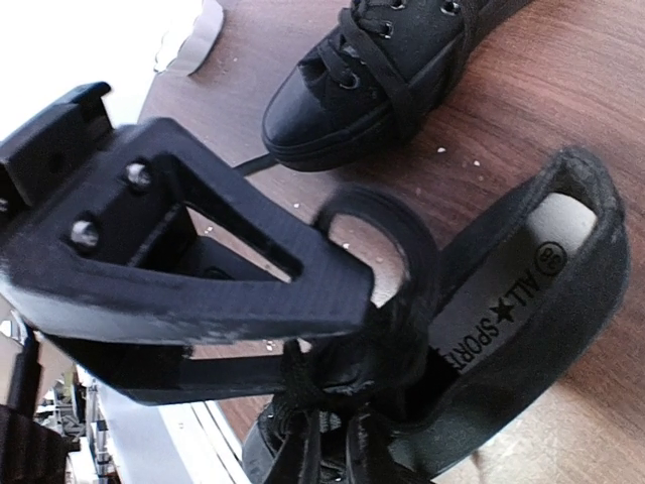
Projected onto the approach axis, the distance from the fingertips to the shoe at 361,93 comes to 4.4 in.
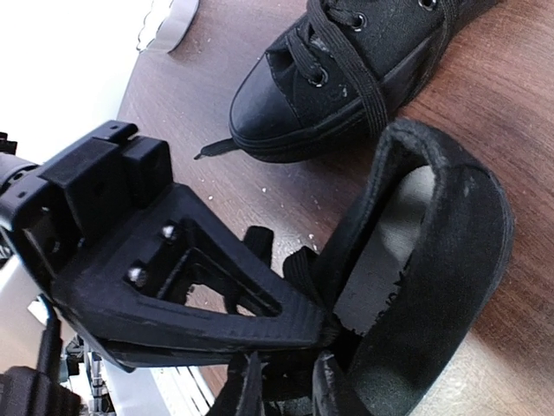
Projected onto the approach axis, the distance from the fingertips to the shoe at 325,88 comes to 3.0 in.
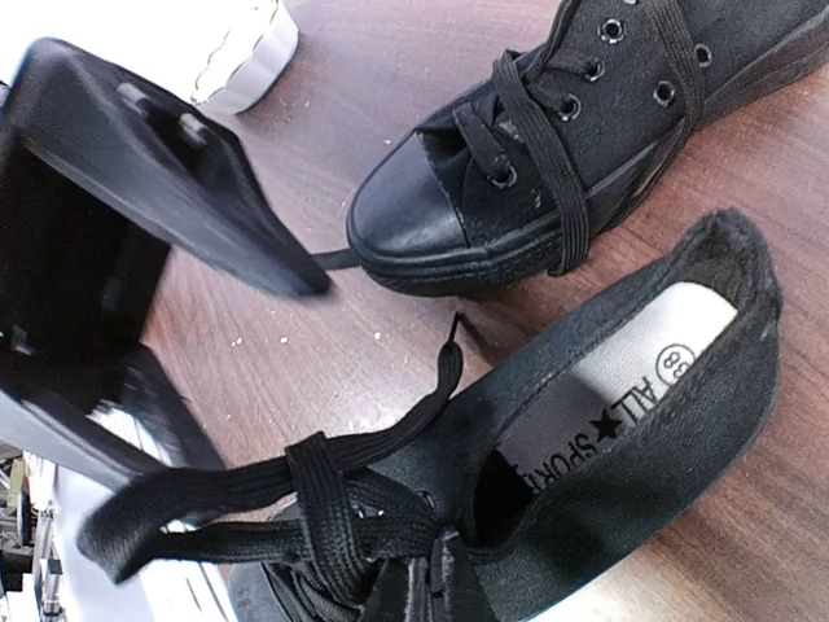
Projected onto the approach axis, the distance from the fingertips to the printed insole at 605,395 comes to 1.5 in.
